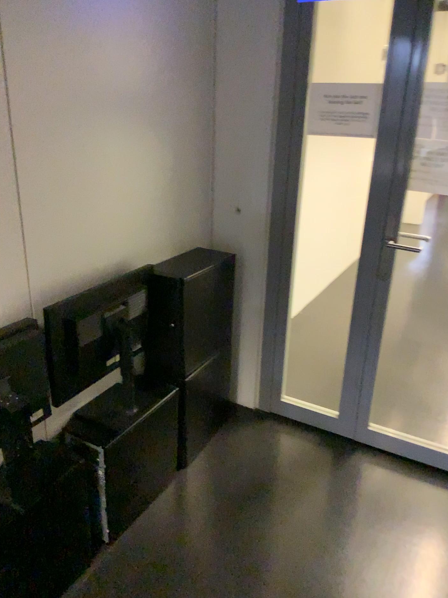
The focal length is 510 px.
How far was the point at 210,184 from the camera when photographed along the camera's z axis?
2.47m

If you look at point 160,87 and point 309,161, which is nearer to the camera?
point 160,87

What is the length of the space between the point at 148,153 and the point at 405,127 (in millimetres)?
1023

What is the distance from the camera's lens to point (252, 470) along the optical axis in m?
2.34

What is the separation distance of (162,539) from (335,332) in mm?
2246

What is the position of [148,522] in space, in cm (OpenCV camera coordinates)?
(-30, 89, 202)

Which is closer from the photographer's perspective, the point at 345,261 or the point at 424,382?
the point at 424,382

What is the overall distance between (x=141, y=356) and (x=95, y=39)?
1.11 m

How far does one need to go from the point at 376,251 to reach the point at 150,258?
97 centimetres

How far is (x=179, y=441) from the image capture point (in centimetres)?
221

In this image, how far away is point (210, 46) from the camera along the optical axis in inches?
88.3

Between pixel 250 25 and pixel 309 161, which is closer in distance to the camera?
pixel 250 25

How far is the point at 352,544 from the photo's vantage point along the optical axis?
77.4 inches

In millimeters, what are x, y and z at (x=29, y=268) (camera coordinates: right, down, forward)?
(-607, -96, 1578)

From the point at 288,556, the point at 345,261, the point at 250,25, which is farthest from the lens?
the point at 345,261

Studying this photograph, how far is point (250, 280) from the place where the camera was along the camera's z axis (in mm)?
2536

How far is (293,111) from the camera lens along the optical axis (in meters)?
2.21

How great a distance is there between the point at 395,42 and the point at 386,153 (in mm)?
411

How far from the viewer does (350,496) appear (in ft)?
7.25

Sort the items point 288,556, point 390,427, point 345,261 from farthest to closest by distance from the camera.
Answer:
point 345,261, point 390,427, point 288,556

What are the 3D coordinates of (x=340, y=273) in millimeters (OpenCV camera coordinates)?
(1127, -251, 4881)

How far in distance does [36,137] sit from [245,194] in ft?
3.67

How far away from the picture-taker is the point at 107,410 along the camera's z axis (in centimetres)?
191
